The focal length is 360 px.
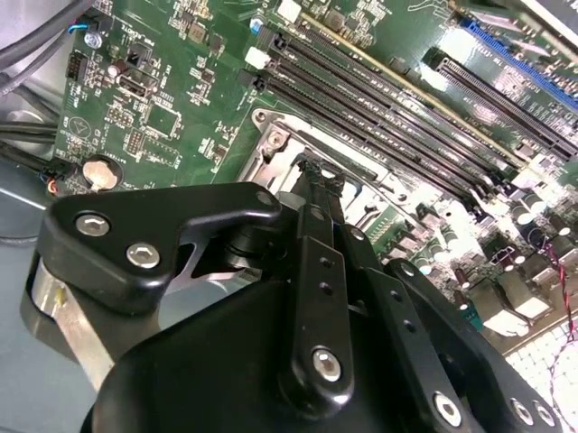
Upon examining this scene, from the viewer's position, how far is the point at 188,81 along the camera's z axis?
0.180 m

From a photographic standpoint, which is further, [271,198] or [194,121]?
[194,121]

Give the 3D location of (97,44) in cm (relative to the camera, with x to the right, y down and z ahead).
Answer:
(-9.2, -8.2, 17.0)

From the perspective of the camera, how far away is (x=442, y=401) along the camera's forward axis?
0.065m

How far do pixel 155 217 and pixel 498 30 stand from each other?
0.134 metres

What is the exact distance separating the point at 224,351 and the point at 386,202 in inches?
6.43

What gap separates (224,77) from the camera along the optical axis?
0.584 ft

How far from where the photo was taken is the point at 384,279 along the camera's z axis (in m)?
0.098

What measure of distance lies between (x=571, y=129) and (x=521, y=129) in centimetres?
3.1

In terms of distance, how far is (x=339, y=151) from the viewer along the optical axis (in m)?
0.194

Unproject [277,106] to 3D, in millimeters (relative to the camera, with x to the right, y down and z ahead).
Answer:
(-5, -56, 185)

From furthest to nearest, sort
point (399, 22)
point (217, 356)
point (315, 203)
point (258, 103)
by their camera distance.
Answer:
point (258, 103) → point (399, 22) → point (315, 203) → point (217, 356)

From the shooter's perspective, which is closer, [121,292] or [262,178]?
[121,292]

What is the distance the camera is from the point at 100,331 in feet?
0.215

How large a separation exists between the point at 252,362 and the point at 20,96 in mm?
228

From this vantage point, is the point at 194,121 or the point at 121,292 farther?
the point at 194,121

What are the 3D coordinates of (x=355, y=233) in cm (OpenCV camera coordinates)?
(2.4, 0.6, 12.6)

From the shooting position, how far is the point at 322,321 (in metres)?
0.072

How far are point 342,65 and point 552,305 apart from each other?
7.60 inches

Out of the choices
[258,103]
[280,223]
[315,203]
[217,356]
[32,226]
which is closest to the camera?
[217,356]

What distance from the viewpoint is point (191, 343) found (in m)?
0.063

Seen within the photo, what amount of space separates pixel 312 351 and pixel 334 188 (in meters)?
0.099

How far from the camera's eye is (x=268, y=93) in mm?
181
